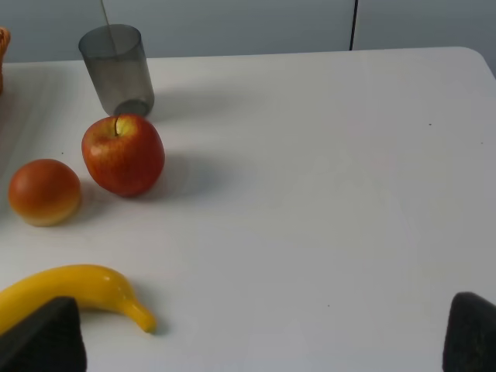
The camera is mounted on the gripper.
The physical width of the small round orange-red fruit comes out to 6 cm.
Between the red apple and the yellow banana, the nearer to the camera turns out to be the yellow banana.
